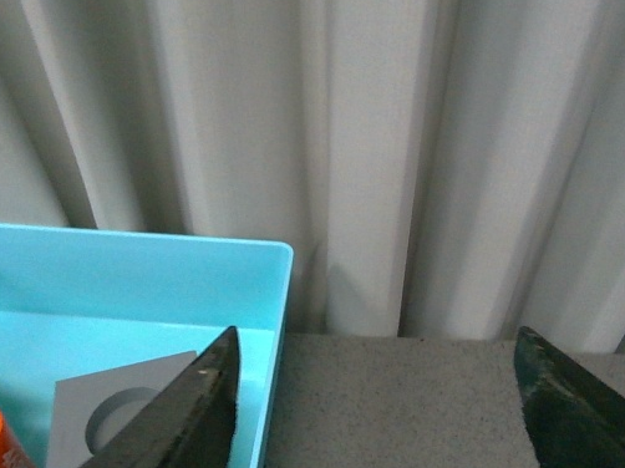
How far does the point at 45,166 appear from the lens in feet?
1.394

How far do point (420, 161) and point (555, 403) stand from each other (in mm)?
310

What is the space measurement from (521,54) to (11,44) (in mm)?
360

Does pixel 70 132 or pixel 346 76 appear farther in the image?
pixel 70 132

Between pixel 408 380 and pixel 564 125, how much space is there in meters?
0.242

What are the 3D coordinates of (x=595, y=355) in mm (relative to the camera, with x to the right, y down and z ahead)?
(267, 115, 457)

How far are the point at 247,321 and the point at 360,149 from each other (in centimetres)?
20.2

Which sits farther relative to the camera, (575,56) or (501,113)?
(501,113)

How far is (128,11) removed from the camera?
13.96 inches

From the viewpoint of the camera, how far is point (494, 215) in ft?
1.304

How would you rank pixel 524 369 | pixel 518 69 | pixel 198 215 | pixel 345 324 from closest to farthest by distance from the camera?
1. pixel 524 369
2. pixel 518 69
3. pixel 198 215
4. pixel 345 324

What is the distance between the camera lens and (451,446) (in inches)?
14.96

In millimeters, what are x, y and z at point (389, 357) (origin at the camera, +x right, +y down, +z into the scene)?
(70, 113, 450)

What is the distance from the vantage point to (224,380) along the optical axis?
8.5 cm

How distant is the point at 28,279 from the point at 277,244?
9.27 inches

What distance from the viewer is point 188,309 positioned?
46.3cm

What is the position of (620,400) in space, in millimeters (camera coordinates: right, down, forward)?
(48, 26, 76)

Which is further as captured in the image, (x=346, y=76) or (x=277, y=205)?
(x=277, y=205)

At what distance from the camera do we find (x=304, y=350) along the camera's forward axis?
45.5 cm

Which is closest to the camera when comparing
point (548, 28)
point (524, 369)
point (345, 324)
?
point (524, 369)

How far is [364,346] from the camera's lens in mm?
461

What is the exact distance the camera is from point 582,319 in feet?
1.524

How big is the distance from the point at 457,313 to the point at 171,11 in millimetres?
352
